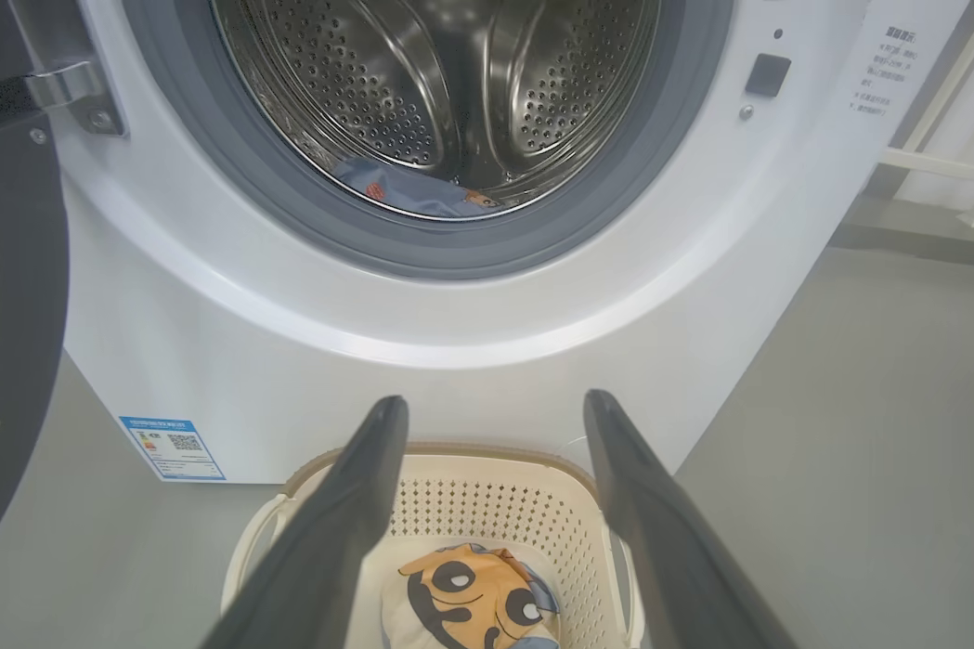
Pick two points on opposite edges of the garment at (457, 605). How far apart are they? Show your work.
Actual size ≈ 16.4 cm
Edge pixels: (382, 605), (556, 605)
Size in pixels = 556 − 382 = 174 px
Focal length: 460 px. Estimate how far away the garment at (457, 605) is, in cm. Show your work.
Distance = focal length × actual size ÷ size in pixels = 460 × 16.4 ÷ 174 = 43.4 cm
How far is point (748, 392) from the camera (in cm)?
74.8
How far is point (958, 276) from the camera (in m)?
1.200
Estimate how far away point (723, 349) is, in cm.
40.4
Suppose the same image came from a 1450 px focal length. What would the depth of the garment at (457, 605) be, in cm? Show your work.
Distance = focal length × actual size ÷ size in pixels = 1450 × 16.4 ÷ 174 = 136.7 cm
